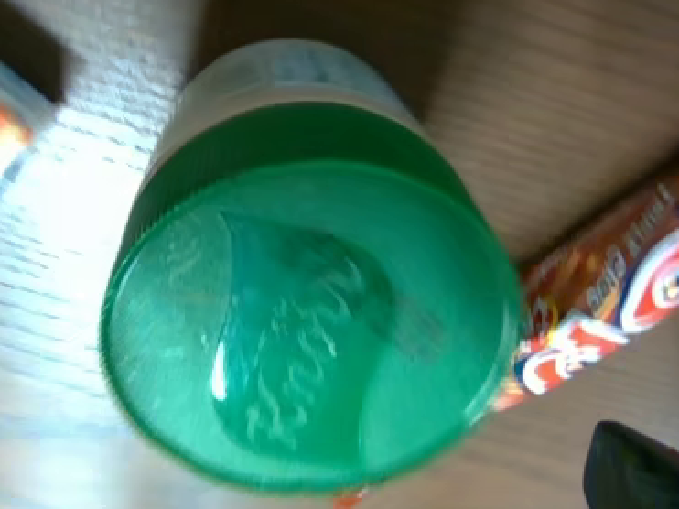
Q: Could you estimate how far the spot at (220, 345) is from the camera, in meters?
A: The camera is separated from the spot at (220, 345) by 0.092 meters.
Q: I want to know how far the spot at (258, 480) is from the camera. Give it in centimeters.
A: Along the camera's viewing axis, the spot at (258, 480) is 10.5 centimeters out.
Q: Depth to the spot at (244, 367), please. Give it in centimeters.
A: The spot at (244, 367) has a depth from the camera of 9.4 centimeters.
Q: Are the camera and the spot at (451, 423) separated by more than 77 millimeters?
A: yes
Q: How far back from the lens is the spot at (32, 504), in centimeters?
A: The range from the camera to the spot at (32, 504) is 22.3 centimeters.
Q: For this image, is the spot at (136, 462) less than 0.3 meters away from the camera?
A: yes
